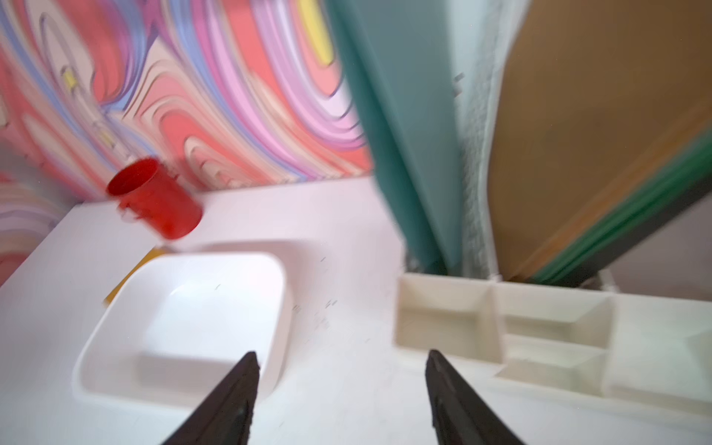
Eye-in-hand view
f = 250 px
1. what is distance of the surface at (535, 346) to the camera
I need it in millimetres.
About 217 mm
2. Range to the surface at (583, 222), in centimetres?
About 16.6 cm
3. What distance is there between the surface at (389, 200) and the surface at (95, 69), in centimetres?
About 55.4 cm
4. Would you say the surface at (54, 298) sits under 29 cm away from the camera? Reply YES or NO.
NO
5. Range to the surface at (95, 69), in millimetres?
About 417 mm
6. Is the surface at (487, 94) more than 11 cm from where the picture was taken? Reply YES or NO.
YES
